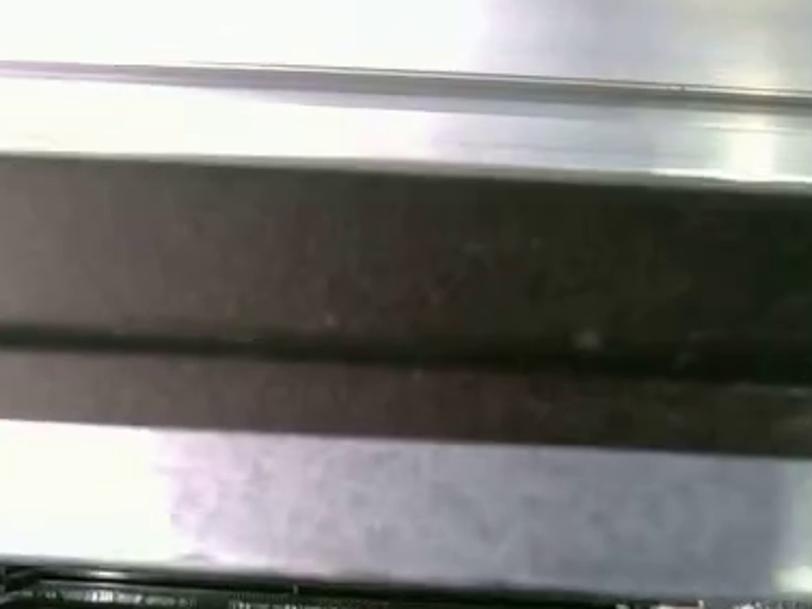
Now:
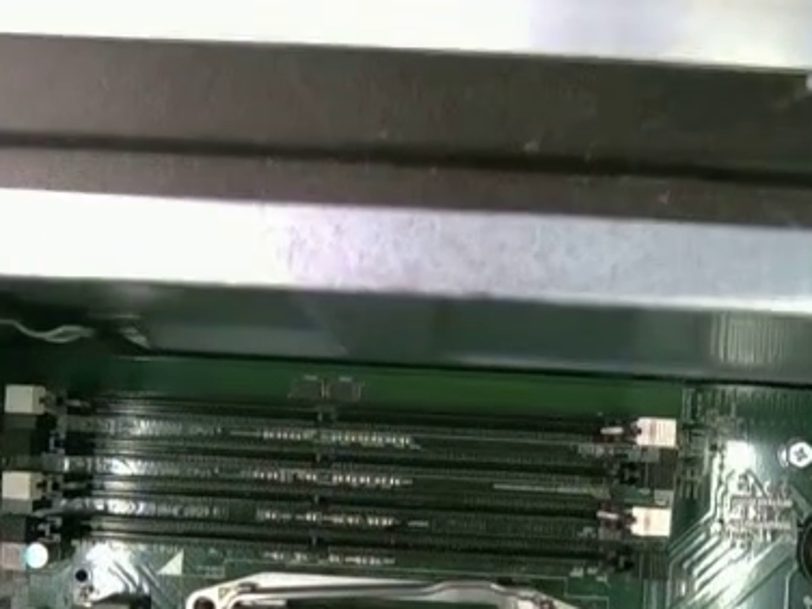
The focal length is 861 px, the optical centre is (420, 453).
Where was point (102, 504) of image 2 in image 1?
[52, 594]
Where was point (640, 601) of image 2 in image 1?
out of view
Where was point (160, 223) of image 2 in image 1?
out of view
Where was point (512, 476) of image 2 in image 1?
hidden
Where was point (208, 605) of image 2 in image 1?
out of view
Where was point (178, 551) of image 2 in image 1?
out of view
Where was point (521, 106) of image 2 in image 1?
[564, 270]
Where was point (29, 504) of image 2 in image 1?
out of view
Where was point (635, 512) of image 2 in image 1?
out of view
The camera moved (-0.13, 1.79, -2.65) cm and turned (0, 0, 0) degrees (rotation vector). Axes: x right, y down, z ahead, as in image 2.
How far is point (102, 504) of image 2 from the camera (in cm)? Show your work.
Same point in image 1: (52, 594)
Lens distortion: small
Without the rotation = (52, 594) rotated by (0, 0, 0) degrees = (52, 594)
Disparity in y = 594 - 504 = 90 px
Pixels from centre = 594 - 453 = 141 px
Depth = (focal length * move down - pixels from centre * move ahead) / disparity = (861 * 1.79 - 141 * (-2.65)) / 90 = (1541.19 - (-373.65)) / 90 = 1914.84 / 90 = 21.3 cm
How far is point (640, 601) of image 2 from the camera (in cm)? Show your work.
Same point in image 1: out of view, so can't triangulate
Estimated depth ≈ 21.4 cm
